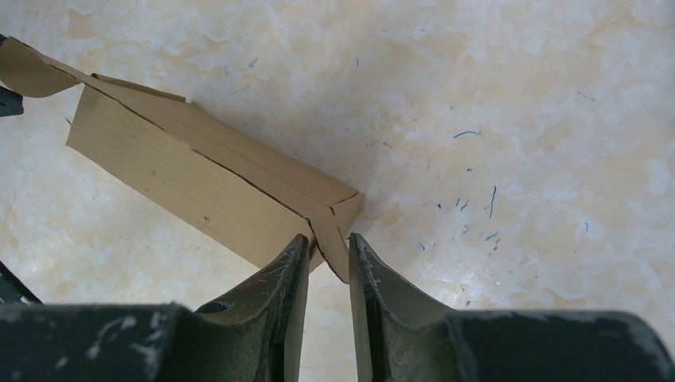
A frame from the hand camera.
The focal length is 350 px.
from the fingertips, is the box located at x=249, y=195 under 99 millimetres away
yes

